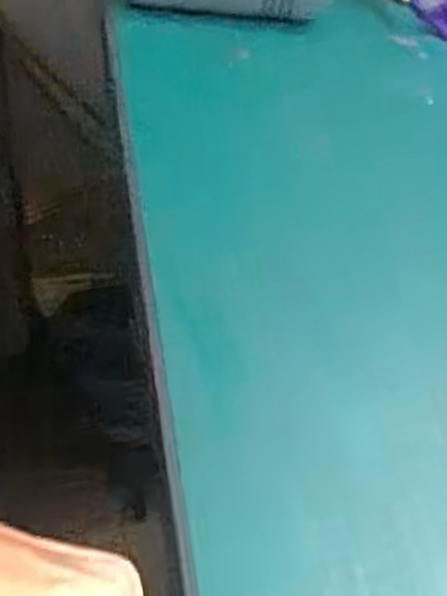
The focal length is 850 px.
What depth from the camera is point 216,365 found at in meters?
0.366

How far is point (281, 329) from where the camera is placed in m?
0.380

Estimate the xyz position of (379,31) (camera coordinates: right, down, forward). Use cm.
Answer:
(9.3, -15.8, 48.1)

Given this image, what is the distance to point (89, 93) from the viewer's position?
0.978 meters

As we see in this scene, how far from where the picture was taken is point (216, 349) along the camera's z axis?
0.369m

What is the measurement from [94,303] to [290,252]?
0.734 meters

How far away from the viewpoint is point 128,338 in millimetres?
1097

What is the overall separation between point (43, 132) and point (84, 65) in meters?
0.106

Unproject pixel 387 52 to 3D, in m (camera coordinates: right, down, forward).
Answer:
(0.095, -0.141, 0.471)

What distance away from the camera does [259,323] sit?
1.250 ft

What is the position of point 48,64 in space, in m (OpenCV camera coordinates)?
(-0.199, -0.264, 0.942)

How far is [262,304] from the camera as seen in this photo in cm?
38.8

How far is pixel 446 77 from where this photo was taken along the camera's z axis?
1.511 feet

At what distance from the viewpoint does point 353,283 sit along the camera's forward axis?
0.391 meters
